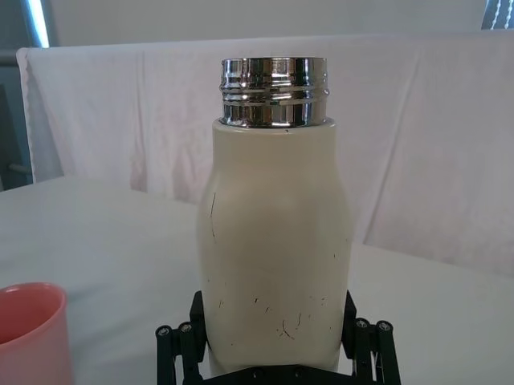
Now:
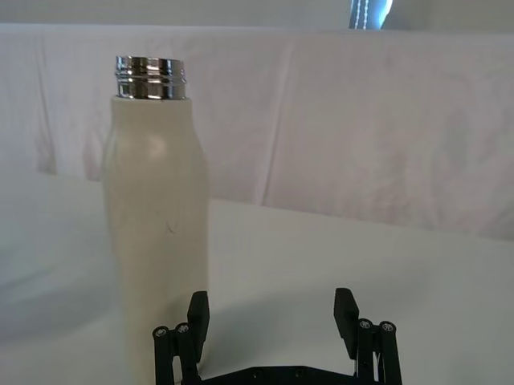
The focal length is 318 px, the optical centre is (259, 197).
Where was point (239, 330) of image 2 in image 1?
out of view
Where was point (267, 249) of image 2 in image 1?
[386, 312]
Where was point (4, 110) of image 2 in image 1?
[106, 126]
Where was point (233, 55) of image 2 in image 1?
[342, 68]
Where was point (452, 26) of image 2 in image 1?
out of view
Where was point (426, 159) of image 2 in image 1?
out of view
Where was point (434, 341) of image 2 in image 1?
out of view
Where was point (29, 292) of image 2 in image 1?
[120, 348]
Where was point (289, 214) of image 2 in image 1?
[403, 259]
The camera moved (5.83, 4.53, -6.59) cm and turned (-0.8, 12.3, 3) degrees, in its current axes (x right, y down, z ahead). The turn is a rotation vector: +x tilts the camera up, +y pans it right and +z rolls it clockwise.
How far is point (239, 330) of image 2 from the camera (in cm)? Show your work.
In image 1: out of view, so can't triangulate
Depth by eye ≈ 29.0 cm
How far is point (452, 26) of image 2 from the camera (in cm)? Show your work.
In image 1: out of view, so can't triangulate
Depth by eye ≈ 68.3 cm
